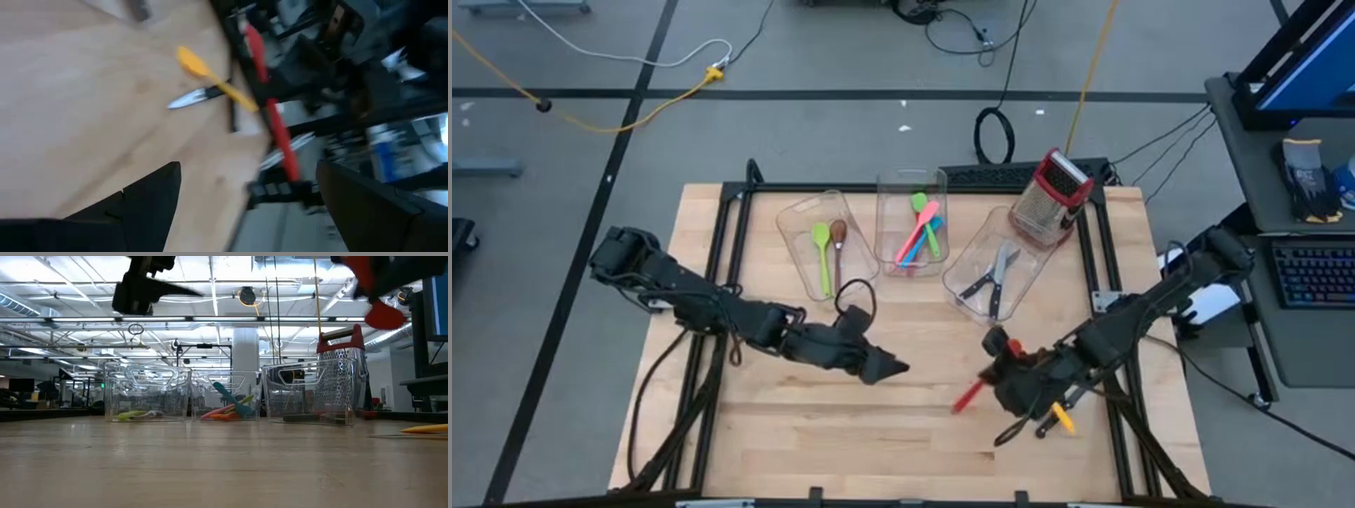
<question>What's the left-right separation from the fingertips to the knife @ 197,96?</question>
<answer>left: 6.0 centimeters</answer>
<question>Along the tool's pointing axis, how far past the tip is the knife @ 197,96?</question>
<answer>28.9 centimeters</answer>
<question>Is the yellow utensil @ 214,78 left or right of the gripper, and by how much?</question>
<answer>left: 3.5 centimeters</answer>
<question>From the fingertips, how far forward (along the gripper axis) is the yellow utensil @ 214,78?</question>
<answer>34.6 centimeters</answer>
